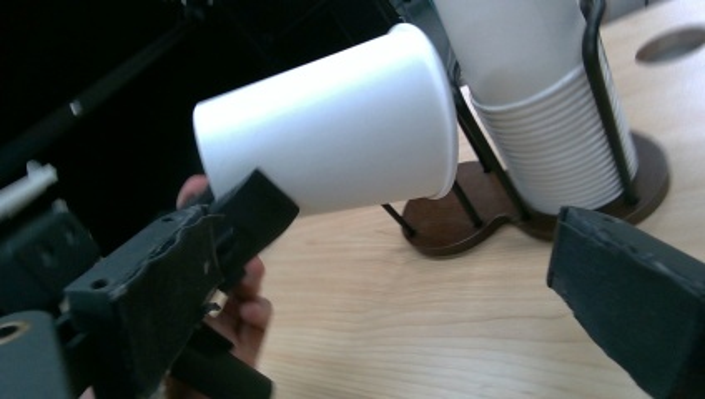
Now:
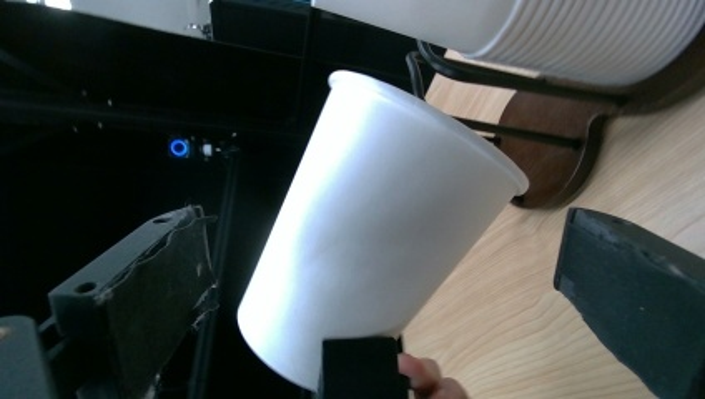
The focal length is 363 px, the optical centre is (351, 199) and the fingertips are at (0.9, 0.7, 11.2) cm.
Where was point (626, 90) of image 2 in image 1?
[533, 212]
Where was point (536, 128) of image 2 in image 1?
[467, 193]
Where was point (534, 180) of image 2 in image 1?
[431, 227]
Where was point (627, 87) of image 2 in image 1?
[535, 211]
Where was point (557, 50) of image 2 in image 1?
[526, 150]
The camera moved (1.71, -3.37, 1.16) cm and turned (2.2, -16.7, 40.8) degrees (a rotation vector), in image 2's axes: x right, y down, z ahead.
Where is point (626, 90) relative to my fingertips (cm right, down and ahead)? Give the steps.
Match in image 1: (533, 212)
Lens distortion: small
Without the rotation = (533, 212) rotated by (-2.2, 16.7, -40.8) degrees = (640, 40)
Parallax in y = 40 − 90 = -50 px
Pixels from centre = 40 − 199 = -159 px
Depth = (focal length × move down − pixels from centre × move ahead) ÷ parallax = (363 × (-3.37) − (-159) × 1.16) ÷ (-50) = (-1223.31 − (-184.44)) ÷ (-50) = -1038.87 ÷ (-50) = 20.8 cm
Right of the camera ≈ 15.9 cm
Down from the camera ≈ -6.3 cm
From the fingertips = (right, down, depth) − fingertips = (15.9, -6.3, 20.8) − (0.9, 0.7, 11.2) = (15.0, -7.0, 9.6) cm
Would the fingertips close on that exact spot? no
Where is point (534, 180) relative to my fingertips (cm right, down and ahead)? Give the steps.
Match in image 1: (431, 227)
Lens distortion: small
Without the rotation = (431, 227) rotated by (-2.2, 16.7, -40.8) degrees = (548, 139)
Parallax in y = 139 − 180 = -41 px
Pixels from centre = 139 − 199 = -60 px
Depth = (focal length × move down − pixels from centre × move ahead) ÷ parallax = (363 × (-3.37) − (-60) × 1.16) ÷ (-41) = (-1223.31 − (-69.6)) ÷ (-41) = -1153.71 ÷ (-41) = 28.1 cm
Right of the camera = (x − centre x) × depth ÷ focal length = (534 − 351) × 28.1 ÷ 363 = 14.2 cm
Down from the camera = (y − centre y) × depth ÷ focal length = (180 − 199) × 28.1 ÷ 363 = -1.5 cm
From the fingertips = (right, down, depth) − fingertips = (14.2, -1.5, 28.1) − (0.9, 0.7, 11.2) = (13.3, -2.2, 16.9) cm
Would the fingertips close on that exact spot? no
